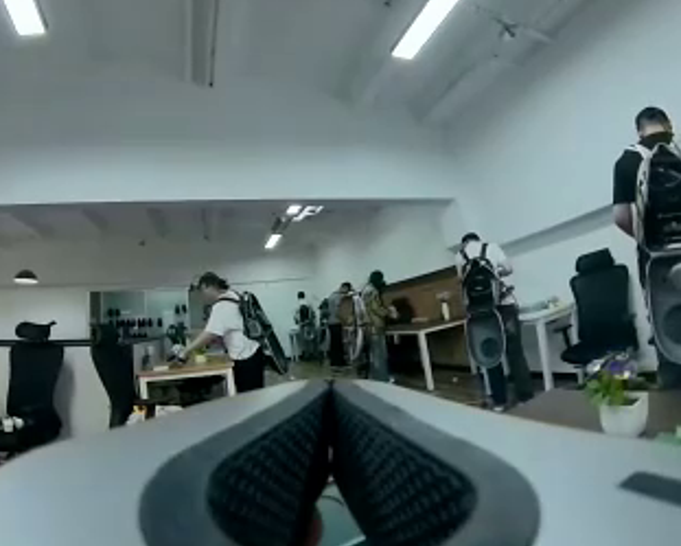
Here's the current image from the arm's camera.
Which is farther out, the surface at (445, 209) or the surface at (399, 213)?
The surface at (399, 213)
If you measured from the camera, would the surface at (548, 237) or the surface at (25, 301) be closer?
The surface at (548, 237)
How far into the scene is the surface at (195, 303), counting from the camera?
5.13 m
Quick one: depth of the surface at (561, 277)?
2.86 m
